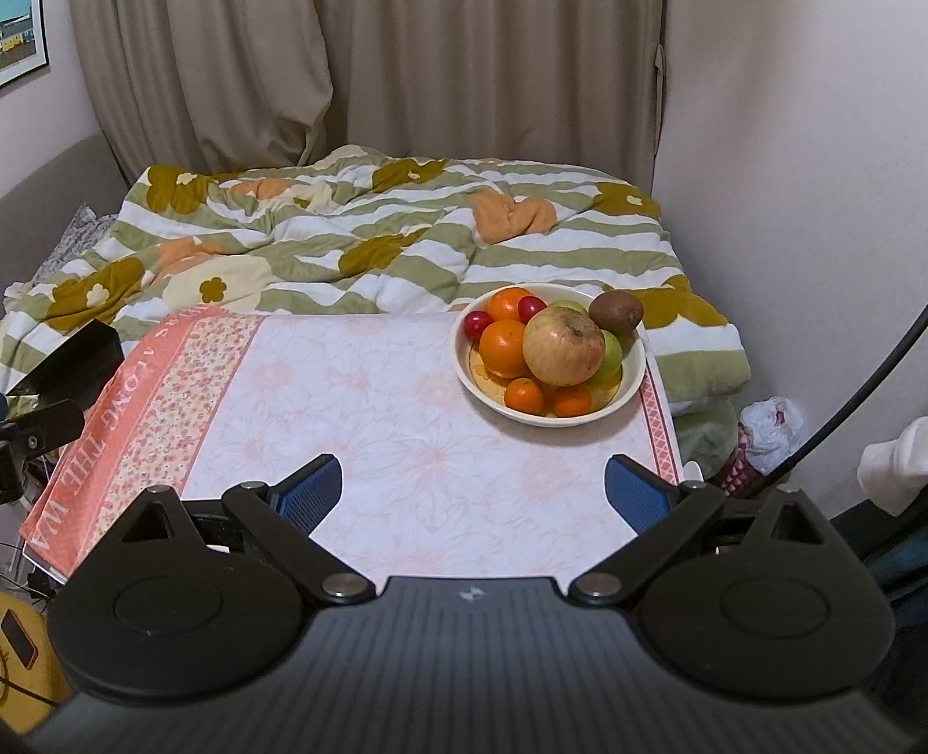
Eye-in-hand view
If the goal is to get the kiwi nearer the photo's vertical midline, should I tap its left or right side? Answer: right
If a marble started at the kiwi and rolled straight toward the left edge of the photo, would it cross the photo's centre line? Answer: yes
